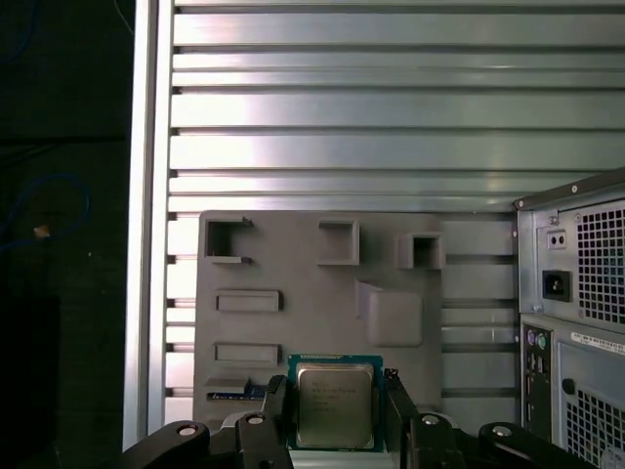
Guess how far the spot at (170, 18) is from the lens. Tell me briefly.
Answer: Roughly 36.8 cm from the viewpoint.
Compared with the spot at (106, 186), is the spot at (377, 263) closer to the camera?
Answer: yes
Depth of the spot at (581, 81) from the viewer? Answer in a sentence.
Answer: The depth is 36.2 cm.
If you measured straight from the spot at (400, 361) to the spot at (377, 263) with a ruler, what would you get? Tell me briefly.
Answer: About 8.8 cm apart.
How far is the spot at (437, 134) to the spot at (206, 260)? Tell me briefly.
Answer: Around 23.7 cm, point to point.
